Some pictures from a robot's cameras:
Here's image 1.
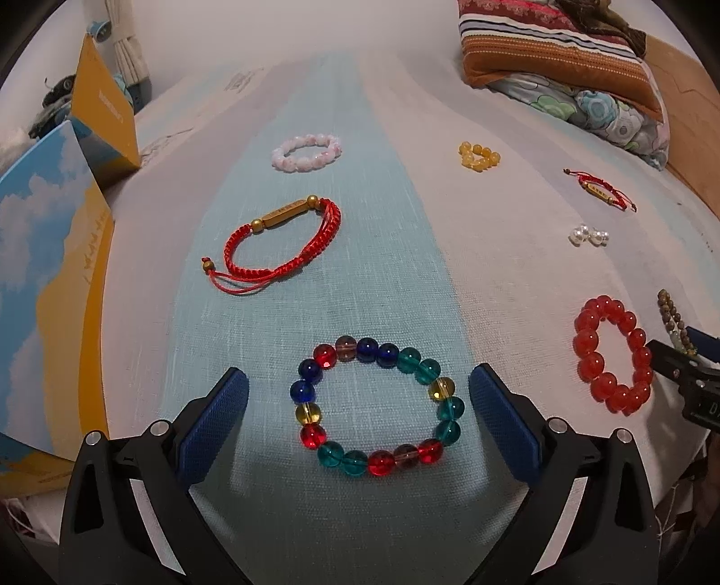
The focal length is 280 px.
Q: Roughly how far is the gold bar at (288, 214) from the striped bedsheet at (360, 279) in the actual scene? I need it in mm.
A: 63 millimetres.
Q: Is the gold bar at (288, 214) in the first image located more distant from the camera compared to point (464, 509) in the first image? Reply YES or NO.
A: YES.
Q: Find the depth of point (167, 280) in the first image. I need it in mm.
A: 135 millimetres.
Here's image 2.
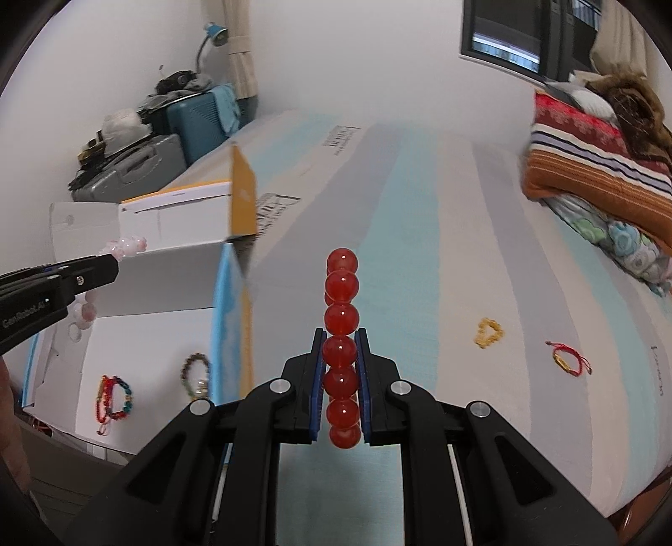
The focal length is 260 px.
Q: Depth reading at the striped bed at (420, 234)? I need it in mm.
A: 501 millimetres.
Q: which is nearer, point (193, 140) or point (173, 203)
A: Point (173, 203).
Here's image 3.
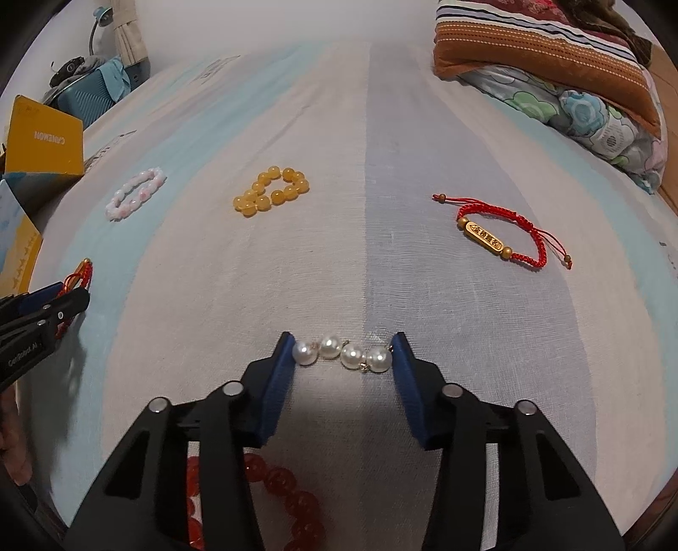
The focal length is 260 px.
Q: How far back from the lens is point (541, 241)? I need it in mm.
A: 152 millimetres.
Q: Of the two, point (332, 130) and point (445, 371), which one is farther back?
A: Point (332, 130).
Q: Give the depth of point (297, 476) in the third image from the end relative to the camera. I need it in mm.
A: 83 millimetres.
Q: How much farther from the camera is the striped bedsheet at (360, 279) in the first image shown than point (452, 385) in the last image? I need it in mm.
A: 56 millimetres.
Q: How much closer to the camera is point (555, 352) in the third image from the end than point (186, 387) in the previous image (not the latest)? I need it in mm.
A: 154 millimetres.
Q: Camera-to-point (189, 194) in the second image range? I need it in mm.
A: 444 millimetres.
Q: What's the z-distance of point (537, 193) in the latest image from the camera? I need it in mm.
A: 199 millimetres.
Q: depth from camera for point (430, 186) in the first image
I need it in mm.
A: 183 millimetres.
